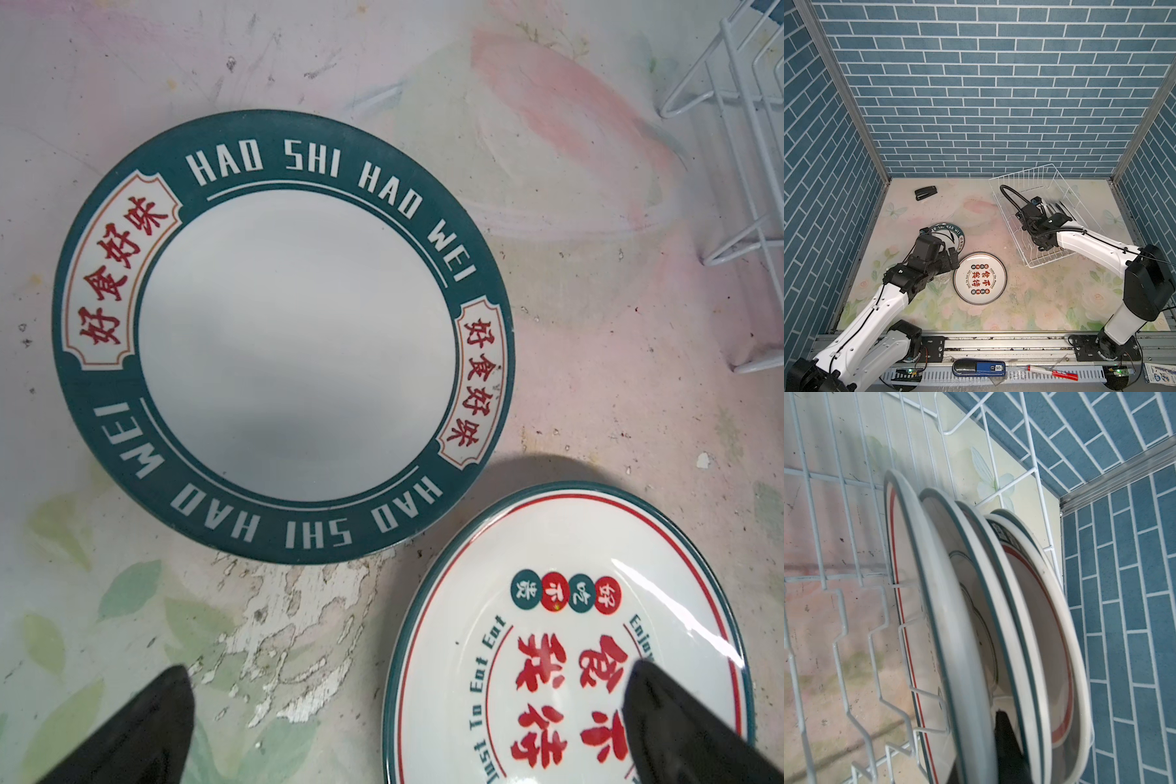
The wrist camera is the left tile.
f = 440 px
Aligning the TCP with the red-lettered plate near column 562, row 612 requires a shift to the right.
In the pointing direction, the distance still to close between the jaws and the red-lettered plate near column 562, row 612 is 10.2 cm.
